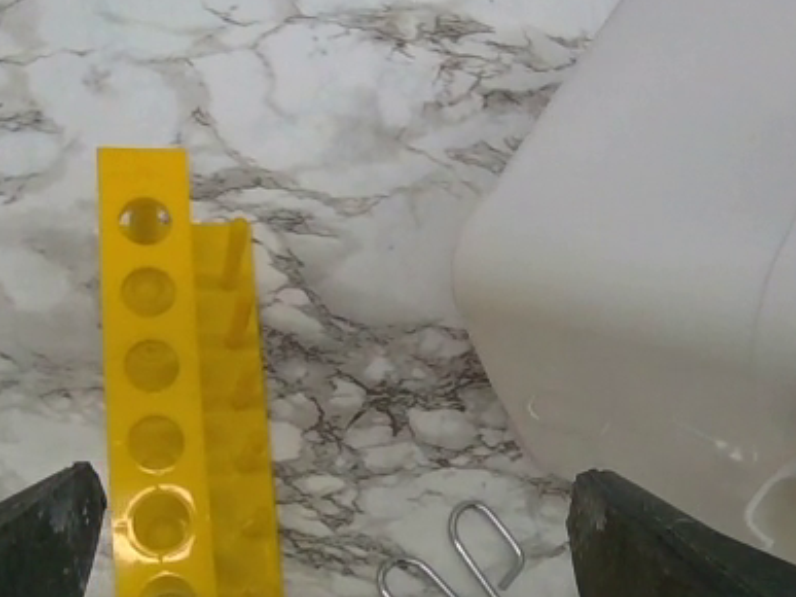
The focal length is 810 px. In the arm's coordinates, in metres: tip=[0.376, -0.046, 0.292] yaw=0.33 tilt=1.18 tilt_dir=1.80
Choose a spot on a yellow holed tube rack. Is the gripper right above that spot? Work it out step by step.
Yellow holed tube rack: at (198, 593)
Spot straight below the gripper: (224, 578)
Error right in the image ≈ -0.016 m
Error up in the image ≈ -0.012 m
Image right, in the arm's axes = (cos(yaw), sin(yaw)) = (cos(0.33), sin(0.33)) = (0.946, 0.324)
Image up, in the arm's axes = (-sin(yaw), cos(yaw)) = (-0.324, 0.946)
Move = error right × image right + error up × image up = -0.016 × (0.946, 0.324) + (-0.012) × (-0.324, 0.946) = (-0.011, -0.017) m
Goal = tip + move = (0.376, -0.046) + (-0.011, -0.017) = (0.365, -0.063) m
Length of the move = √((-0.011)² + (-0.017)²) = 0.02025 m
Lined up (within 0.02 m)? 0.02025 ≥ 0.02, so no
